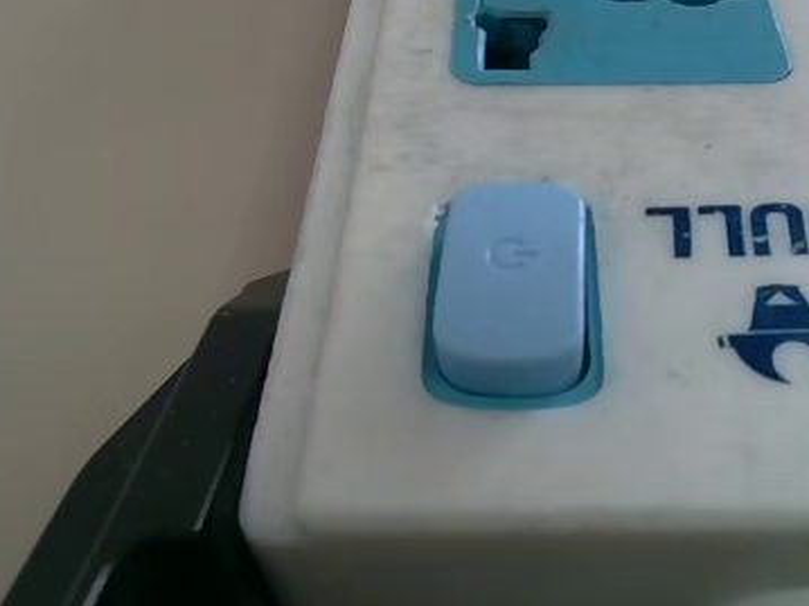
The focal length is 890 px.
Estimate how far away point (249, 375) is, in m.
0.074
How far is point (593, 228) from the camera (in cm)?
7.3
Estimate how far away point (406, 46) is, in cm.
9.0
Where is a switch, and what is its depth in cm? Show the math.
Pixel: (510, 291)
Edge pixels: (436, 290), (587, 290)
Size in the image = 587 - 436 = 151 px
Actual size: about 1.1 cm
Depth = focal length * actual size / size in the image = 890 * 1.1 / 151 = 6.5 cm
